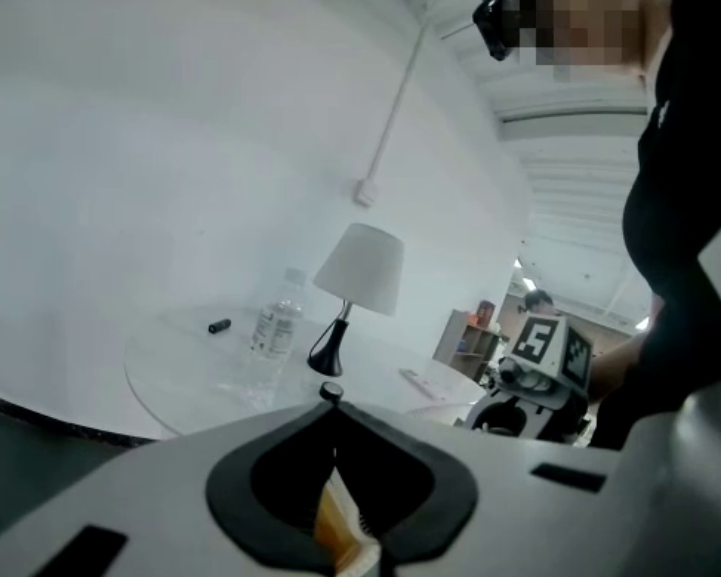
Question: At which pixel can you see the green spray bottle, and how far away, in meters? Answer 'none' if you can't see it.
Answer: none

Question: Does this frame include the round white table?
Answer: Yes

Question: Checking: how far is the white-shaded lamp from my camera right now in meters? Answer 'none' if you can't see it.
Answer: Roughly 0.47 meters

